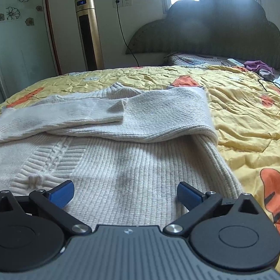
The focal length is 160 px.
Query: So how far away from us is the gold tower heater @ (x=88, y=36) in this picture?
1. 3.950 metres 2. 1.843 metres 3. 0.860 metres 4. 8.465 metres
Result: 3.
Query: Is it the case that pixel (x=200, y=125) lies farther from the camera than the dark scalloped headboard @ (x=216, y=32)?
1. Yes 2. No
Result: 2.
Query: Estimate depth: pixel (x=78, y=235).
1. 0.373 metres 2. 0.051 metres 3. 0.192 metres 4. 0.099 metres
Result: 2.
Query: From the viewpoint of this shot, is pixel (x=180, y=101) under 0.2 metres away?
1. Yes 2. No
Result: 2.
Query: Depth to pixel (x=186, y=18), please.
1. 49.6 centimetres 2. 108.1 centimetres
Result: 2.
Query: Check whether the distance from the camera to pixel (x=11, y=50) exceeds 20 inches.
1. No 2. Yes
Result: 2.
